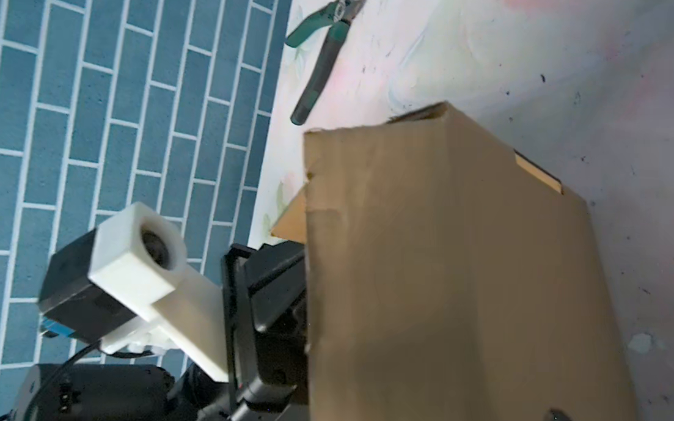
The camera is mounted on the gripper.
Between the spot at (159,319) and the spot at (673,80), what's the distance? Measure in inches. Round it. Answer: about 11in
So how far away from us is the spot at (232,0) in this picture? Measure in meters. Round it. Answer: about 0.67m
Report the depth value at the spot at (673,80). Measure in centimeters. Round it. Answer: about 20cm
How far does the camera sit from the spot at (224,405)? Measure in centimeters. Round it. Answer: about 24cm
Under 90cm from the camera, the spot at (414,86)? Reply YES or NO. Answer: YES
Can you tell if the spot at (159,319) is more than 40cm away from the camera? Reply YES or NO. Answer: NO
